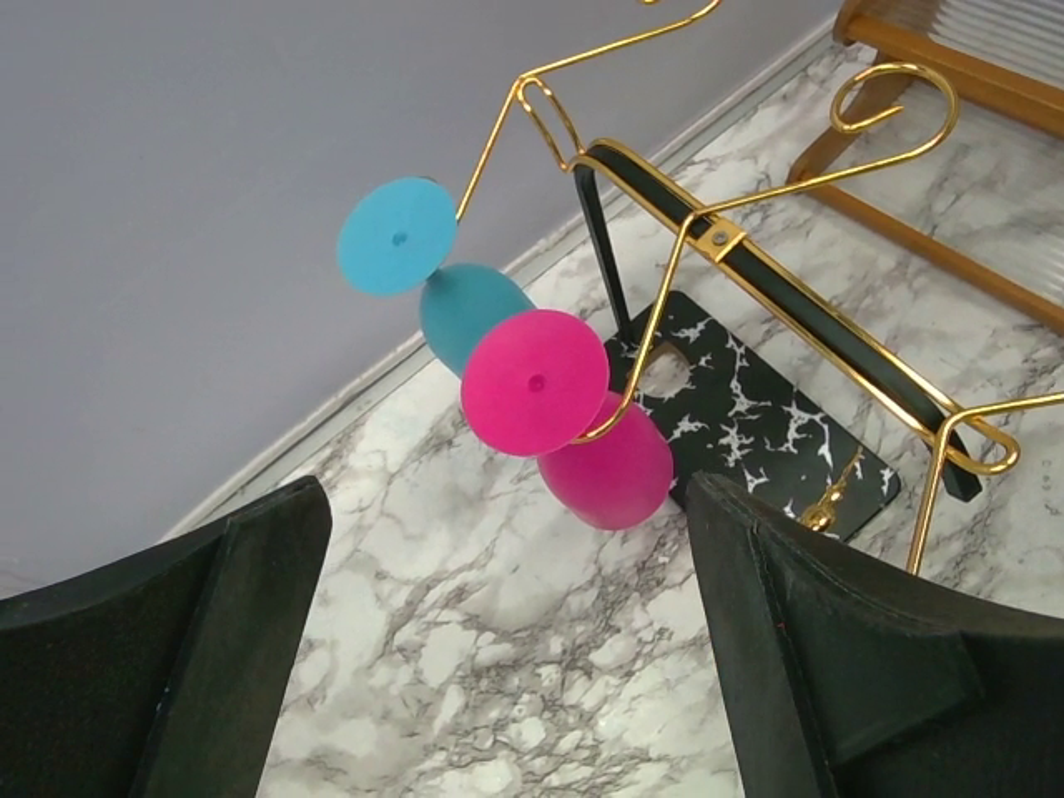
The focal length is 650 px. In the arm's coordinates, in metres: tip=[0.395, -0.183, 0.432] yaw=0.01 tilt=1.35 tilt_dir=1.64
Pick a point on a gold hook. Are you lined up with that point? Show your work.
Gold hook: pixel (529, 78)
Spot straight below the gripper: (667, 659)
Gap right in the image: about -0.024 m
Gap up in the image: about 0.291 m
Image right, in the arm's axes = (cos(yaw), sin(yaw)) = (cos(0.01), sin(0.01)) = (1.000, 0.010)
Image up, in the arm's axes = (-sin(yaw), cos(yaw)) = (-0.010, 1.000)
Move = gap right * image right + gap up * image up = -0.024 * (1.000, 0.010) + 0.291 * (-0.010, 1.000) = (-0.027, 0.291) m
Goal = tip + move = (0.395, -0.183) + (-0.027, 0.291) = (0.368, 0.108) m
Length of the move = sqrt((-0.027)^2 + 0.291^2) = 0.292 m
Lined up (within 0.02 m)? 0.292 >= 0.02, so no
